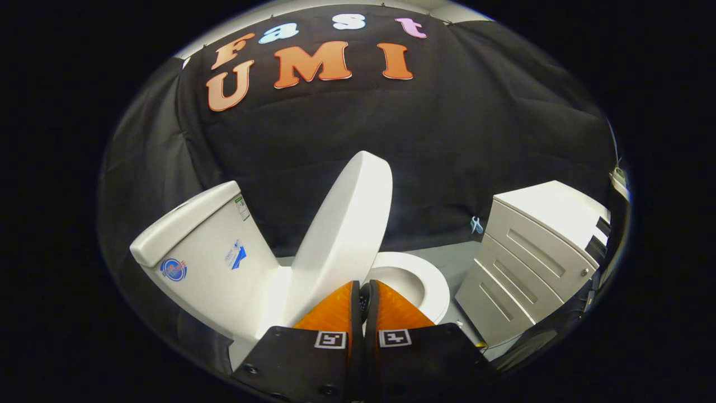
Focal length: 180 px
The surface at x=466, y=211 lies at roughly 118.0 cm from the camera.
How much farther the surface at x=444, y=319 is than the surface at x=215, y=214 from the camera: 31.2 cm.
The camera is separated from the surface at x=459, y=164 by 100.6 cm.
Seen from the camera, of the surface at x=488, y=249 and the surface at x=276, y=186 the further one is the surface at x=276, y=186.
